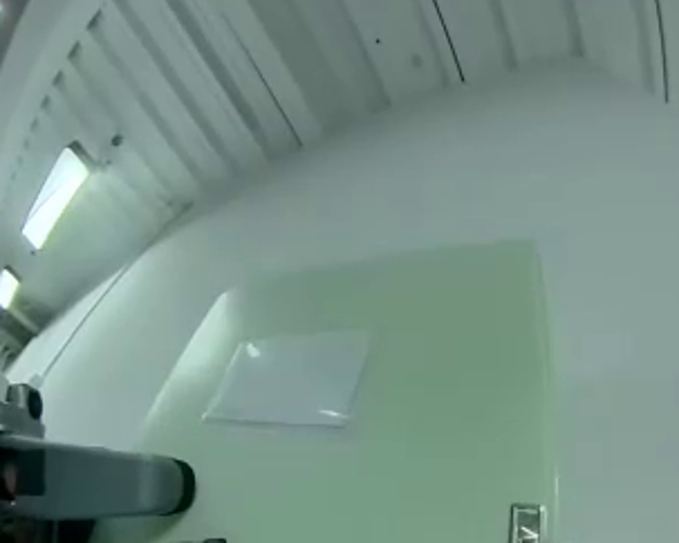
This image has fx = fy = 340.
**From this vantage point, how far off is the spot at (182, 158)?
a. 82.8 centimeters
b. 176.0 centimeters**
b

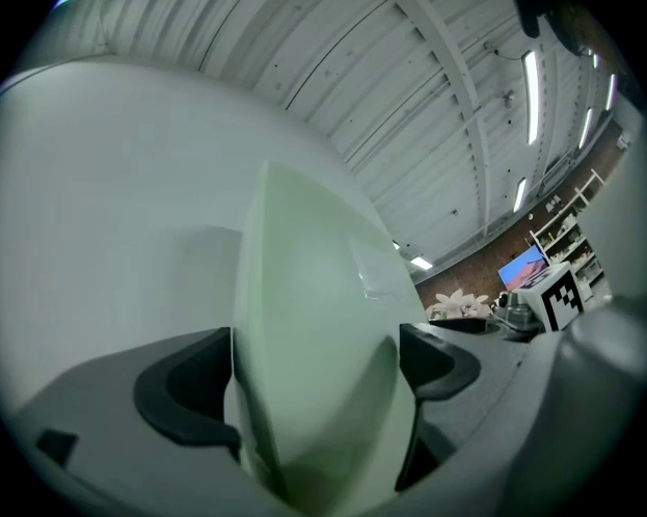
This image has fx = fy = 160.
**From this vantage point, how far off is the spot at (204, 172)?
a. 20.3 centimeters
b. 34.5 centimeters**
a

